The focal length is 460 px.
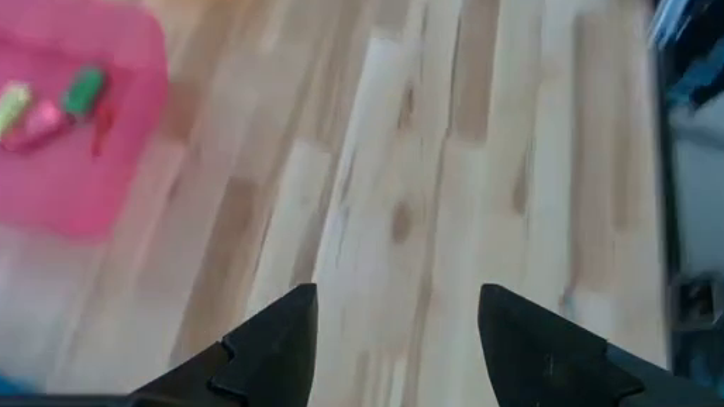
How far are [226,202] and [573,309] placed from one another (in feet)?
1.032

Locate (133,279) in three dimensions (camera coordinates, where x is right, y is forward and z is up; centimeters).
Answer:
(-17.7, 35.0, -5.9)

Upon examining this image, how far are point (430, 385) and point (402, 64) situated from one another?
309 millimetres

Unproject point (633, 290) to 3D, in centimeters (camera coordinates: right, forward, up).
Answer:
(24.7, 40.8, -8.0)

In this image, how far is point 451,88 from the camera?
1.537ft

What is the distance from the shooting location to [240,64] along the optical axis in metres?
0.443

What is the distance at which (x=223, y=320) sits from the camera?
348mm

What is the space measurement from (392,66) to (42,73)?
0.319 metres

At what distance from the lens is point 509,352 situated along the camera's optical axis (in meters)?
0.088

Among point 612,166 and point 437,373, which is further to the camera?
point 612,166

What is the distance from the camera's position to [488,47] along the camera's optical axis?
0.499 metres

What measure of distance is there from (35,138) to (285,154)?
0.206 meters

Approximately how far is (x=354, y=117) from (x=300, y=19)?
4.97 inches

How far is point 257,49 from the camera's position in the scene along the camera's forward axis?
453 mm

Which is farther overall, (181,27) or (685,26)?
(685,26)

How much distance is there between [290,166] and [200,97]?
4.21 inches

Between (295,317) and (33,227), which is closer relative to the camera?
(295,317)

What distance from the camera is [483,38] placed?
0.502m

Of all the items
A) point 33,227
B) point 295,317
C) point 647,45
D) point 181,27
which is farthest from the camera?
point 647,45

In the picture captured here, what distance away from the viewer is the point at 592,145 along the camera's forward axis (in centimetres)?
46.6

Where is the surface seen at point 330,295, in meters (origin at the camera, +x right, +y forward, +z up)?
(-0.026, 0.368, -0.075)

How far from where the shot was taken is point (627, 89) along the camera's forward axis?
505 millimetres

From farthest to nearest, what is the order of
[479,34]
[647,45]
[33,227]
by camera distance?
[647,45] > [479,34] > [33,227]
